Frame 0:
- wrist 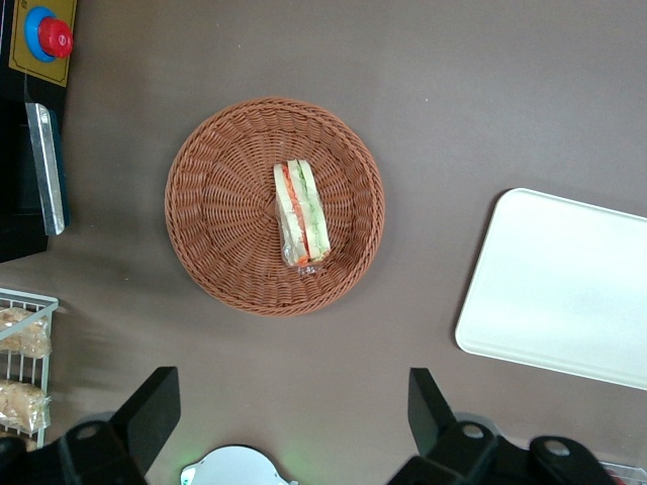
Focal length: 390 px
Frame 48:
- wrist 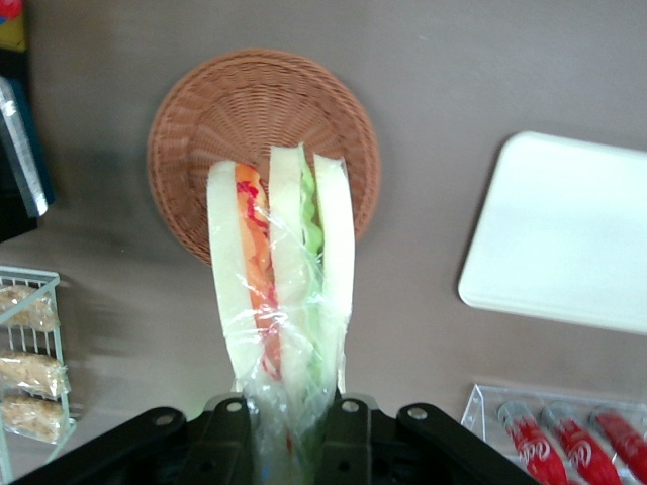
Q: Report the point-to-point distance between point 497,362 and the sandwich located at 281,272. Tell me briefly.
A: Estimated: 25.2 in.
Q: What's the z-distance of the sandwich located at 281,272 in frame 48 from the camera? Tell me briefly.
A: Estimated at 5.1 in.
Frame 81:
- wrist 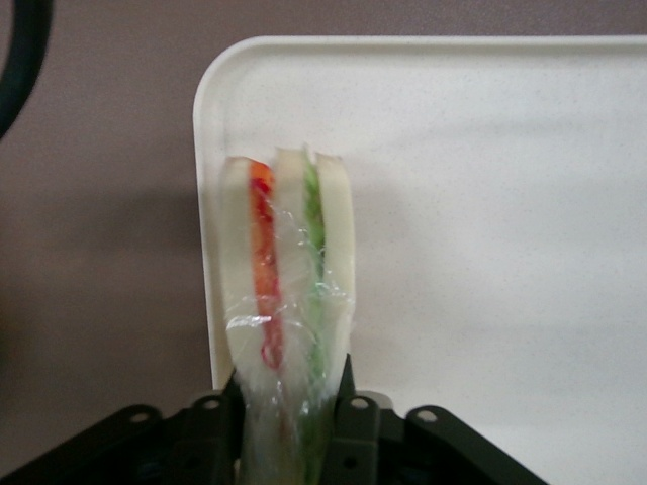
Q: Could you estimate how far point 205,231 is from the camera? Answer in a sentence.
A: Its depth is about 7.5 in.
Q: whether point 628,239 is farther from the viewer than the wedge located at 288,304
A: yes
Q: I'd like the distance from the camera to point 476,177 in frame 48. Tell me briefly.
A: 21.5 in or so.
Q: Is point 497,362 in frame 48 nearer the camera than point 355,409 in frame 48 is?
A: no
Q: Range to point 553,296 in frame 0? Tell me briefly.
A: 23.8 in, roughly.
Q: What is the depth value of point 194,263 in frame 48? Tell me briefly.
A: Around 23.6 in.
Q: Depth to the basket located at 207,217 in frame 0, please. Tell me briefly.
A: Close to 22.4 in.
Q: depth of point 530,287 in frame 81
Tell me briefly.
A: Roughly 7.6 in.
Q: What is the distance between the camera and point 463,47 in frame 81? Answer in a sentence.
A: That's 6.6 in.
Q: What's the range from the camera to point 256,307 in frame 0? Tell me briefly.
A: About 21.6 in from the camera.
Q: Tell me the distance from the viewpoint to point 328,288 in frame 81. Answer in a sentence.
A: It's 5.2 in away.
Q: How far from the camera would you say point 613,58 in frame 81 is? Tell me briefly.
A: Roughly 6.5 in from the viewpoint.
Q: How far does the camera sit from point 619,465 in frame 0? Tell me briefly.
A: Maybe 26.4 in.
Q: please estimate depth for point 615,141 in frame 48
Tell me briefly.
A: 20.7 in or so.
